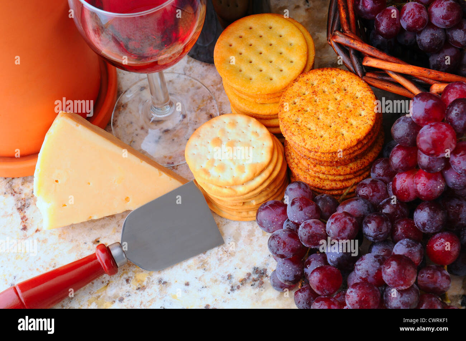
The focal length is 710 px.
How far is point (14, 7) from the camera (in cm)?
41.4
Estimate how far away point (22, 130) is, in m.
0.472
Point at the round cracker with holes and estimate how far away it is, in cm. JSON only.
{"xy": [327, 111], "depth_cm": 45.2}
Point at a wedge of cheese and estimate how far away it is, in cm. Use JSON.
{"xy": [93, 175], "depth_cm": 47.4}
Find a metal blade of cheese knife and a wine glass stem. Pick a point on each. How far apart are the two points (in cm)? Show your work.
Metal blade of cheese knife: pixel (169, 229), depth ≈ 46.6 cm
Wine glass stem: pixel (159, 96), depth ≈ 51.1 cm
Gap in the image plane ≈ 9.2 cm
Depth gap = 51.1 − 46.6 = 4.5 cm
Total distance = √(gap in the image plane² + depth gap²) = √(9.2² + 4.5²) = 10.2 cm
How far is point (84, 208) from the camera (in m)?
0.475
